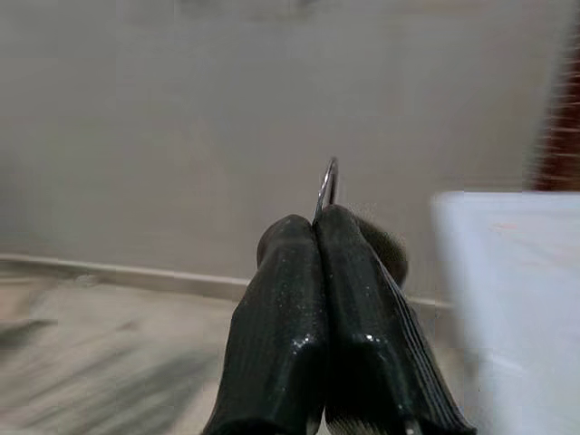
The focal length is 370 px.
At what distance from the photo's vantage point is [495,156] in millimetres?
806

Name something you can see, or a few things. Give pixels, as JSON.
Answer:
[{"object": "thin metal key ring", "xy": [326, 188]}]

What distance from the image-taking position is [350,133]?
2.756 feet

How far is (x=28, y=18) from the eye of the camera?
2.900 ft

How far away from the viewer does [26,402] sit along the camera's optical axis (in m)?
0.980

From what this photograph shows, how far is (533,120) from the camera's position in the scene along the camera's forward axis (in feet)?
2.557

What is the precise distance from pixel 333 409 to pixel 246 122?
2.838ft

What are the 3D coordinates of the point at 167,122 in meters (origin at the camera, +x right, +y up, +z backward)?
(-0.306, 0.225, -0.934)

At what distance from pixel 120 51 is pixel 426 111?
71.7 cm

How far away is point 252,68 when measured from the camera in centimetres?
83.0

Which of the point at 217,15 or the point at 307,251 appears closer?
the point at 307,251

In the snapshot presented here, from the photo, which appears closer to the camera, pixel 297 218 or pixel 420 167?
pixel 297 218

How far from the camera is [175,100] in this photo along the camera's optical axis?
90.1 cm

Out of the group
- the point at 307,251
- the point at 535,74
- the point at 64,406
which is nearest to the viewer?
the point at 307,251

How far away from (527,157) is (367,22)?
1.477 ft

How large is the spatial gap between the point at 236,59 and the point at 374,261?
84.7cm

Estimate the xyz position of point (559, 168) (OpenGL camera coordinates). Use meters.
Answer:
(0.576, 0.093, -0.779)

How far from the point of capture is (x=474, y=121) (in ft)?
2.588
